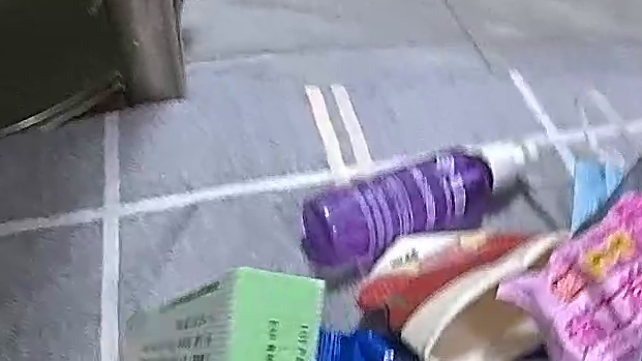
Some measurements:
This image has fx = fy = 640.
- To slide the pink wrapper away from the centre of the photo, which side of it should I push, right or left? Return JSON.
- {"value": "left"}
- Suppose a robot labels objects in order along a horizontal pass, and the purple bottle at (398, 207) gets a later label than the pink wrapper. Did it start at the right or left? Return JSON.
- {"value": "right"}
